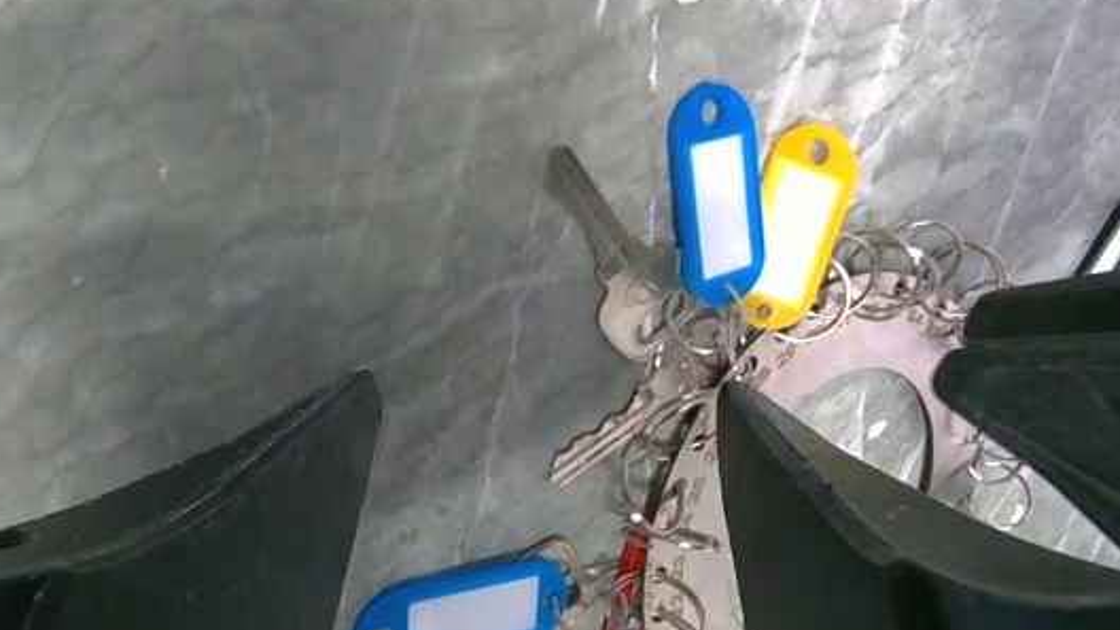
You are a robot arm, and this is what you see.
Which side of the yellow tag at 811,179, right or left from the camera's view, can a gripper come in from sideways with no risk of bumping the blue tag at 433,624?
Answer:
right
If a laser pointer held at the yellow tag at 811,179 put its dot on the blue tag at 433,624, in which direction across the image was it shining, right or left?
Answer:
left
